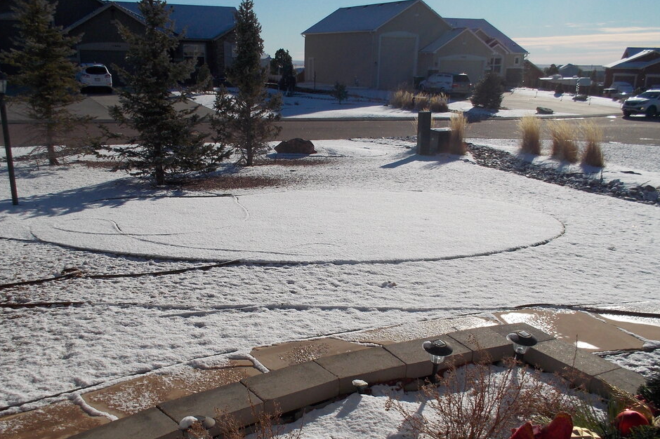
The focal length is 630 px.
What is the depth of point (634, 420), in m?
1.199
